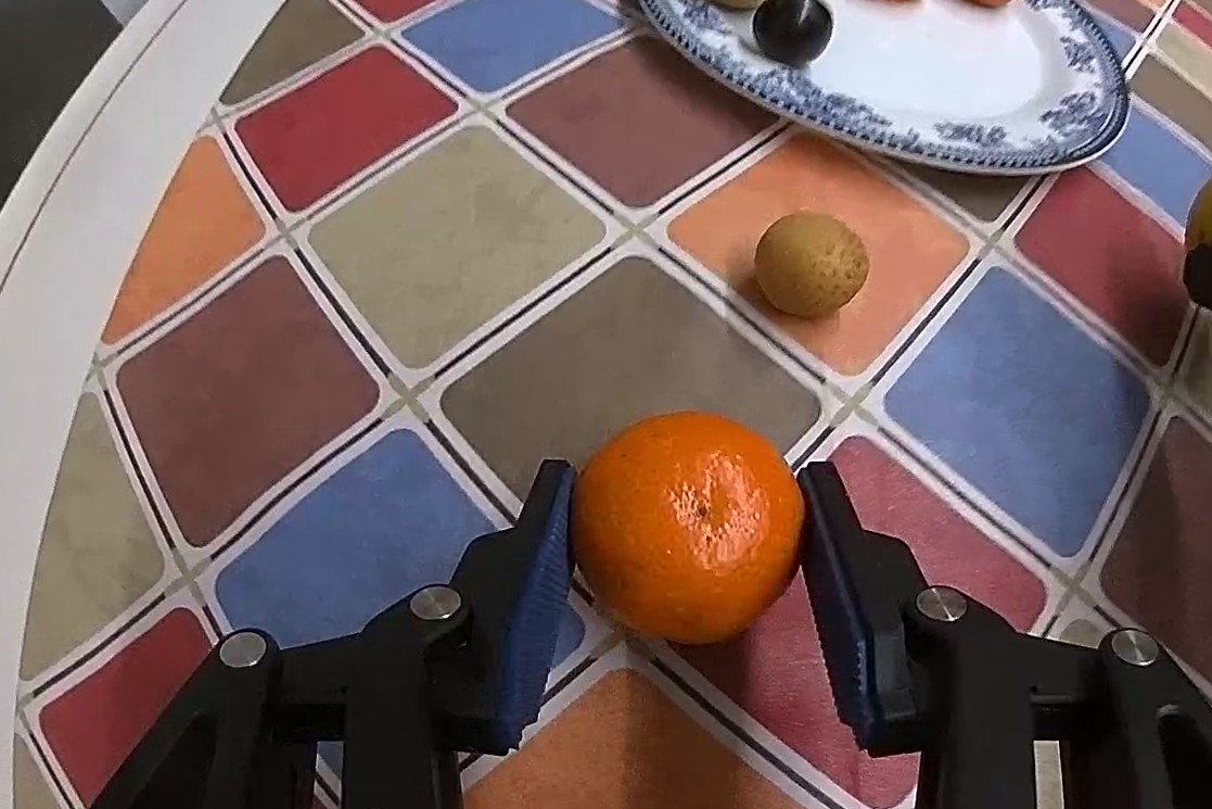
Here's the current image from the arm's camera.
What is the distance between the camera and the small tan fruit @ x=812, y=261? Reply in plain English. In camera coordinates, the small tan fruit @ x=812, y=261 has a depth of 6.2 inches.
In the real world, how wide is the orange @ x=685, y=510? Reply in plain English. Side to side, the width of the orange @ x=685, y=510 is about 1.4 inches.
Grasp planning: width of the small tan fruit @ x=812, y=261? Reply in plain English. The small tan fruit @ x=812, y=261 is roughly 1.1 inches across.
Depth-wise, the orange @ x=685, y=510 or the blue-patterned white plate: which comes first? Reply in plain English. Of the orange @ x=685, y=510 and the blue-patterned white plate, the shallower in depth is the orange.
